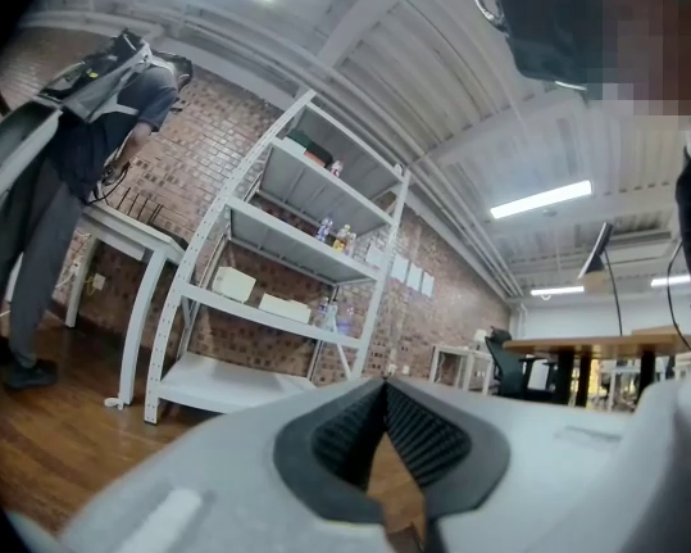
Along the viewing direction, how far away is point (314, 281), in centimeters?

153.8 cm

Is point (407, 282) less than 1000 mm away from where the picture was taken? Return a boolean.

false

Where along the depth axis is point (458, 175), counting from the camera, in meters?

2.087 m

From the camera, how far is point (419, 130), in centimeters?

178.4 cm

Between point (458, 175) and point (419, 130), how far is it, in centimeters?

77.5 cm

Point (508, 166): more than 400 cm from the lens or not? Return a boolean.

false

